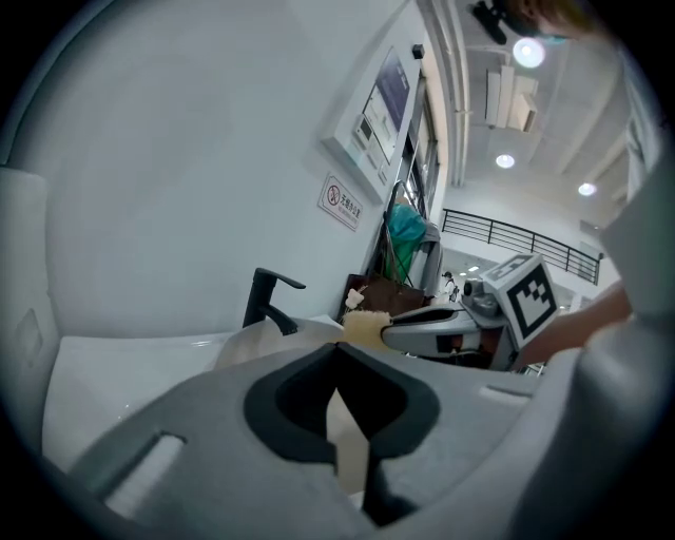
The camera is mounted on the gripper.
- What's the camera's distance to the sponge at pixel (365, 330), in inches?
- I'd say 7.3 in.
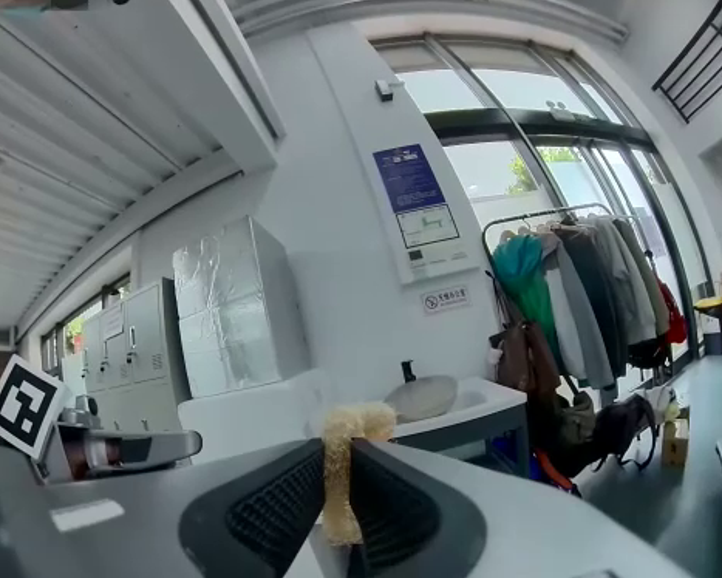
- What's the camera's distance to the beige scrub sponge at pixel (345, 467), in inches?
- I'd say 3.6 in.
